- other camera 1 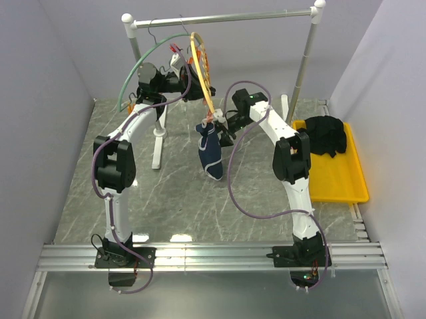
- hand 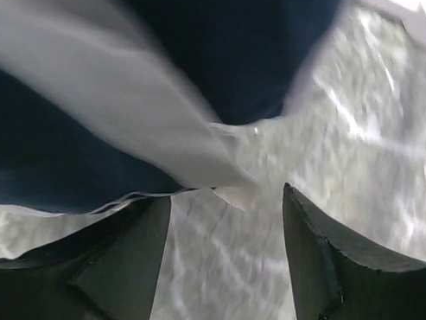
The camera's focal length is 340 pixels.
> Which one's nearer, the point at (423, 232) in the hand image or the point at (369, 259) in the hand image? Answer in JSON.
{"value": "point at (369, 259) in the hand image"}
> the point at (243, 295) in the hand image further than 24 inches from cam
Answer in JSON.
{"value": false}
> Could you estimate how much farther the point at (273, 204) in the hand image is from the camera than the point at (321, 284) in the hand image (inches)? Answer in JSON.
{"value_in": 7}
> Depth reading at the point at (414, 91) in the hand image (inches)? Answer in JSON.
{"value_in": 11}
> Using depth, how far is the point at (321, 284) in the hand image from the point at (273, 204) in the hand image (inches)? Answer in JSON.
{"value_in": 7}
